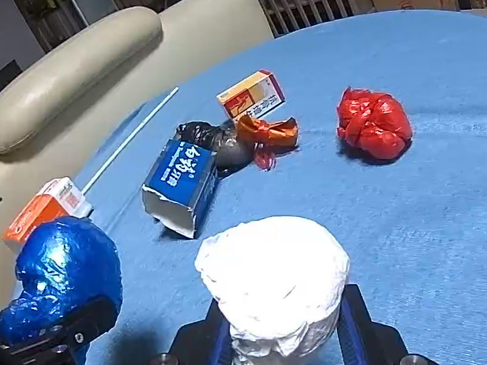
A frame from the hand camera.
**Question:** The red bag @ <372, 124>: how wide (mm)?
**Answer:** 72 mm or so.

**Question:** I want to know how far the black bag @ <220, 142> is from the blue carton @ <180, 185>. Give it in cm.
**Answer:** Looks like 8.3 cm.

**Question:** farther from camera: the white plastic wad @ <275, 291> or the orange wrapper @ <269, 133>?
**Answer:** Farther: the orange wrapper

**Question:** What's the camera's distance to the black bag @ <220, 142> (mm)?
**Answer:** 417 mm.

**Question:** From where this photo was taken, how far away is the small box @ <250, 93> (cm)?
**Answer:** It's 49.9 cm away.

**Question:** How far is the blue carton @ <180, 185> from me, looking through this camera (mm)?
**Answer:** Estimated at 356 mm.

